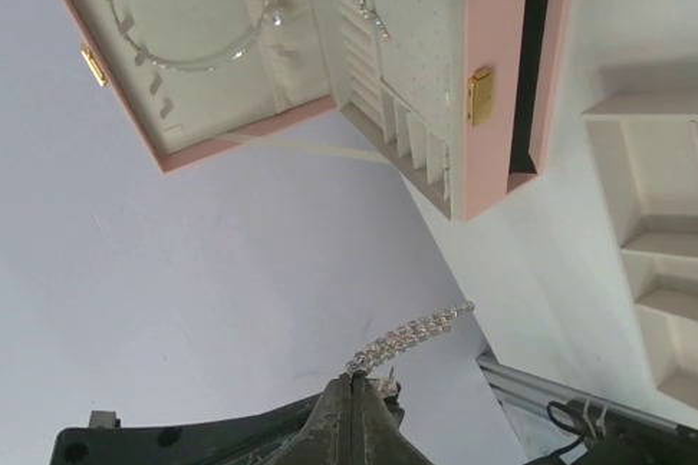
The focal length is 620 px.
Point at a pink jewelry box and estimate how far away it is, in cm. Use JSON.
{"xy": [418, 52], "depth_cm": 38.4}
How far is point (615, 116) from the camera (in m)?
0.335
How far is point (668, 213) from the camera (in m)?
0.376
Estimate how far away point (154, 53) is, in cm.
46.5
